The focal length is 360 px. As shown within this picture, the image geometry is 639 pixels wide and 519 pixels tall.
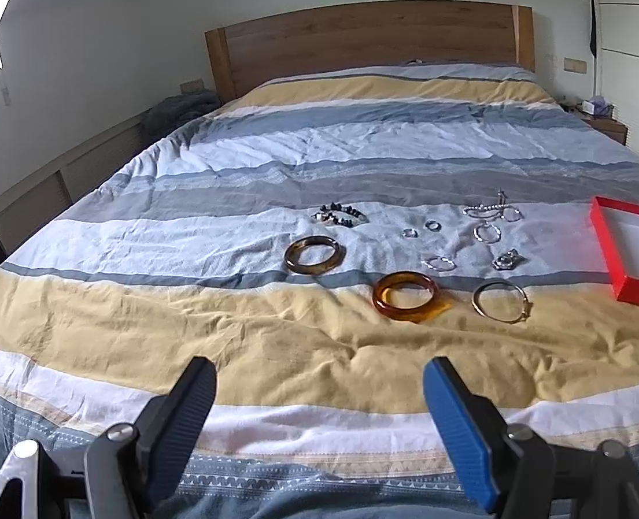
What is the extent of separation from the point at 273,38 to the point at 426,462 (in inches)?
80.65

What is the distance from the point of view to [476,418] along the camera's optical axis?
7.6 centimetres

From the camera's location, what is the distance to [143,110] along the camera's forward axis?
6.018 feet

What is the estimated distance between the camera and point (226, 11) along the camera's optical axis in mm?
1638

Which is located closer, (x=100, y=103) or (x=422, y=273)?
(x=422, y=273)

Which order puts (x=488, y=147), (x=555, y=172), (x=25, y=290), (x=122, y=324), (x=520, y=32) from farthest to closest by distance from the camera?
(x=520, y=32) > (x=488, y=147) > (x=555, y=172) > (x=25, y=290) > (x=122, y=324)

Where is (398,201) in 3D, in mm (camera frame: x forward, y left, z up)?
(574, -131, 96)

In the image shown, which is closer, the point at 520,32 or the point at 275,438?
the point at 275,438

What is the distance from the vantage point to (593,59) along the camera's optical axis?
143.1 centimetres

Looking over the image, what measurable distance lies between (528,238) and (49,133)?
1.806 m

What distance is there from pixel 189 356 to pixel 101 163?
1.680m

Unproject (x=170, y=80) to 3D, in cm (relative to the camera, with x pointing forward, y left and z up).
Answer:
(191.6, 94.9, 114.8)

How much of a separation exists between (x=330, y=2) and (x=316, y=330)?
1.910 meters

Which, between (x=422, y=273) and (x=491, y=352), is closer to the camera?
(x=491, y=352)

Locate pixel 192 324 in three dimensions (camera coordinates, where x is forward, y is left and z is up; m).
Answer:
(0.392, 0.149, -0.075)

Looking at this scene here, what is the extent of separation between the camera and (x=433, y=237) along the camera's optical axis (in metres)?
0.484

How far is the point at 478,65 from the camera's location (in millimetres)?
1455

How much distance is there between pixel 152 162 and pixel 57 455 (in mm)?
1106

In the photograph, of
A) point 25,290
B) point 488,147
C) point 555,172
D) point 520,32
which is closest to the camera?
point 25,290

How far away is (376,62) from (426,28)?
13.69 inches

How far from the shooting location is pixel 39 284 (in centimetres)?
50.0

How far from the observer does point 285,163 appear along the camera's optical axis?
0.830m

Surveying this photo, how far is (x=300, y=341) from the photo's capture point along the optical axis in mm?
353
